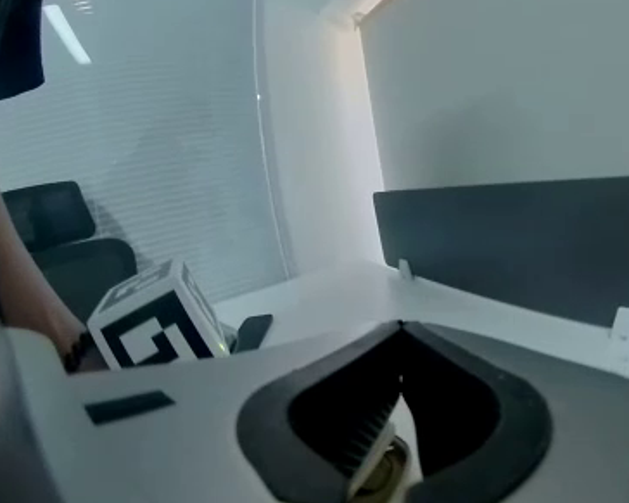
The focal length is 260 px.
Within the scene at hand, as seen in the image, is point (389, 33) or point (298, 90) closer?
point (389, 33)

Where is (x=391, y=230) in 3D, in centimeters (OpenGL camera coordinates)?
(21.1, 5.4, -70.8)

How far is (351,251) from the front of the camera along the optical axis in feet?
3.406

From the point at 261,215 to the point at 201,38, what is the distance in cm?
65.1

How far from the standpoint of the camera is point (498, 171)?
501 millimetres

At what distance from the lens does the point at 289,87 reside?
2.810 ft

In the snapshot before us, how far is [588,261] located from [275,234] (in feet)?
2.913

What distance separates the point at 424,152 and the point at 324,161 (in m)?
0.383

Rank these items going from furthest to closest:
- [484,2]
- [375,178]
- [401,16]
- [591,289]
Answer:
[375,178], [401,16], [484,2], [591,289]

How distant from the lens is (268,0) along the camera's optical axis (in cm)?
75.2

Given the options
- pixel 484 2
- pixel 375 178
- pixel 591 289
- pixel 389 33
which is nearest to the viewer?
pixel 591 289

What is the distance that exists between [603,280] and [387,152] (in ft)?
2.643

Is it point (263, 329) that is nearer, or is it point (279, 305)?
point (263, 329)

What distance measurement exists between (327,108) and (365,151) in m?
0.229

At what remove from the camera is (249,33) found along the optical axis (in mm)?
782

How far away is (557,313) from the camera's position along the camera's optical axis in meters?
0.319

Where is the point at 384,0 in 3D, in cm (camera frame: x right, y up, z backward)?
(18.0, 88.8, -64.6)

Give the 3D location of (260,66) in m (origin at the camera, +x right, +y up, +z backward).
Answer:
(-0.238, 0.636, -0.820)

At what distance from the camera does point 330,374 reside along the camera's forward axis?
8.0cm

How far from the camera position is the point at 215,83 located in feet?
2.601

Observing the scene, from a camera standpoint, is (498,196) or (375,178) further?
(375,178)

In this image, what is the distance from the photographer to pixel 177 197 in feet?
2.727

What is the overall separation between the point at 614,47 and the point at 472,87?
35.3 cm
